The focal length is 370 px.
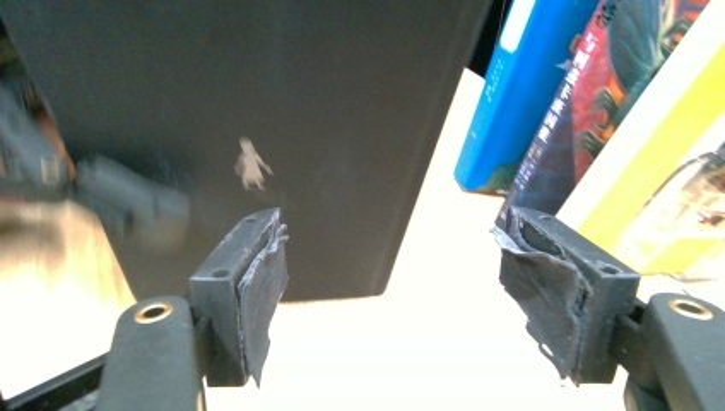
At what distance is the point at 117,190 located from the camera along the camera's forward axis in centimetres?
13.4

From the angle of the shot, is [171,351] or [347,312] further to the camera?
[347,312]

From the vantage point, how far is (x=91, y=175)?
0.437 feet

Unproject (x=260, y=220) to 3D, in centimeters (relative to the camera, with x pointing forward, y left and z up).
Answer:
(9.1, 2.5, -0.4)

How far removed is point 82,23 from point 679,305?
16.4cm

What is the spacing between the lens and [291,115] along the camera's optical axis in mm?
148

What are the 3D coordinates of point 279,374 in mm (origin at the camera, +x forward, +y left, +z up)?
(198, 44, -90)

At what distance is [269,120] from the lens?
146mm

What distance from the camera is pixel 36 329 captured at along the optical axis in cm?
19.6

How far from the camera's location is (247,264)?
0.242ft

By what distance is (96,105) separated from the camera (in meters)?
0.127

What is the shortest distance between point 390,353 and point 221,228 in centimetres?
11.9

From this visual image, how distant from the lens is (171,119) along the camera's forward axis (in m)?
0.136

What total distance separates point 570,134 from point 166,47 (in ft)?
0.784

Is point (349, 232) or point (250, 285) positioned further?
point (349, 232)

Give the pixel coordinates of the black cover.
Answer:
[259, 103]

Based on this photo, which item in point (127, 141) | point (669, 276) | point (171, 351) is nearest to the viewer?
point (171, 351)

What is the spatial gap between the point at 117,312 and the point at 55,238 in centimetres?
7.8
